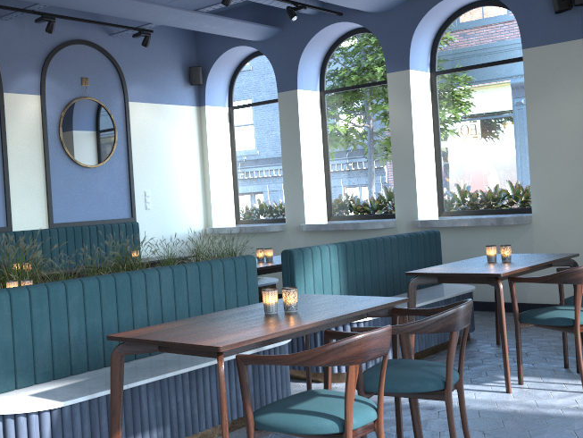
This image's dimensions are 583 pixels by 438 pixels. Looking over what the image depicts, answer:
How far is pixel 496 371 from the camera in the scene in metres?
5.71

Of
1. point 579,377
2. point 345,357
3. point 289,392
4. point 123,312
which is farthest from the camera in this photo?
point 579,377

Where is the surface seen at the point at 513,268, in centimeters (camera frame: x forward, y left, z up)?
(536, -148, -33)

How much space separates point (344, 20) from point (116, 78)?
291 cm

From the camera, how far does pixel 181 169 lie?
420 inches

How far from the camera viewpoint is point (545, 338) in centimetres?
684

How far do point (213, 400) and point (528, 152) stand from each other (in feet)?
18.1

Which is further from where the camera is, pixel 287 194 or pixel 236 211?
pixel 236 211

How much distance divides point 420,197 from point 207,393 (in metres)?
5.20

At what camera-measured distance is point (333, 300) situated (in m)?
4.23

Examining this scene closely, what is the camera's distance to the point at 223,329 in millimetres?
3470

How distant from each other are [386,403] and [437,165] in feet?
15.8

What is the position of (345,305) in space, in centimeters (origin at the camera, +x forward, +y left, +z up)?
(403, -27, -44)

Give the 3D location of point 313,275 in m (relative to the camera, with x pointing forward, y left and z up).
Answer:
(5.81, -0.16, -0.41)

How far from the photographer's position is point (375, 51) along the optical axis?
9.76 m

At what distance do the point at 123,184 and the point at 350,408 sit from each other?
734cm

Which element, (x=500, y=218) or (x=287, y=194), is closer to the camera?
(x=500, y=218)

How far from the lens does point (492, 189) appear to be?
8.94m

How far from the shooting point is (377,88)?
9.77 m

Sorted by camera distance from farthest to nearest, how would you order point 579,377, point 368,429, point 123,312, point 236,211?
point 236,211 → point 579,377 → point 123,312 → point 368,429

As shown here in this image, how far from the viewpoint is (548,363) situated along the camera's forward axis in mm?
5879

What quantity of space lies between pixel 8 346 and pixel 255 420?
144 cm

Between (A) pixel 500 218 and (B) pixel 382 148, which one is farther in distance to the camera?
(B) pixel 382 148
